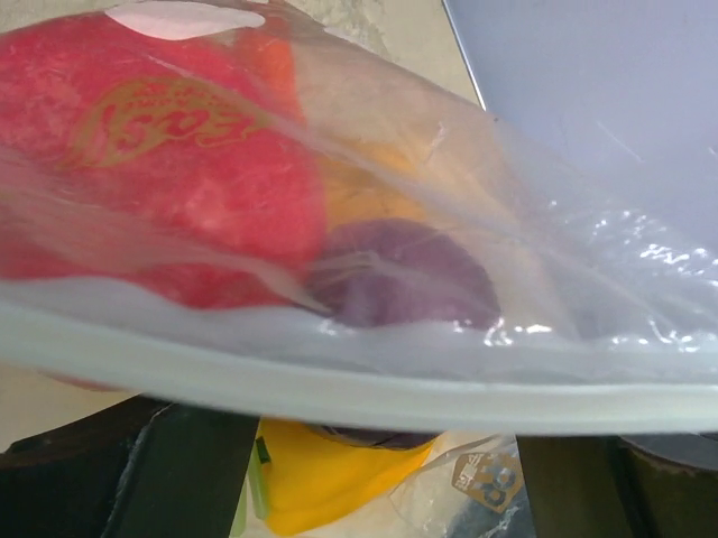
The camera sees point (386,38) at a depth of 38 centimeters.
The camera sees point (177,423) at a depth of 9 centimeters.
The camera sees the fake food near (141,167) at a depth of 19 centimeters.
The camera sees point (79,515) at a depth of 7 centimeters.
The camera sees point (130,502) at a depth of 8 centimeters.
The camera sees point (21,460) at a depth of 6 centimeters.
